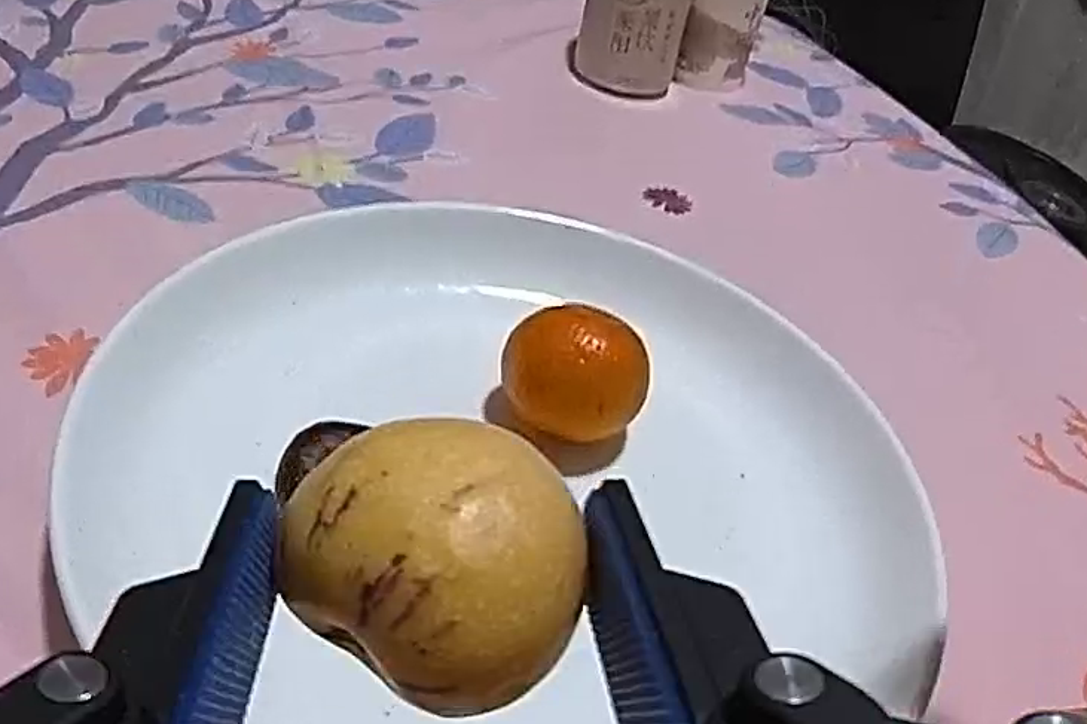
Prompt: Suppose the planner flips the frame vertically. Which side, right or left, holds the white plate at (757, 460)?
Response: Right.

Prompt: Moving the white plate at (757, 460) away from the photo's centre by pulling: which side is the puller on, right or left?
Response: Right.

